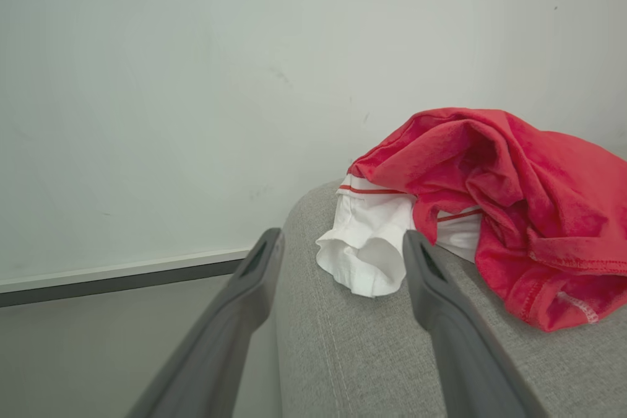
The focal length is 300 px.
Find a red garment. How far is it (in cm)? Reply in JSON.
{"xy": [574, 249], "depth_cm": 15.7}
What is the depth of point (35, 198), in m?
0.514
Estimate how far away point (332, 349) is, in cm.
20.6
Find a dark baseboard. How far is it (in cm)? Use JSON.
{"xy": [117, 283], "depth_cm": 64.1}
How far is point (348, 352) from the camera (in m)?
0.198
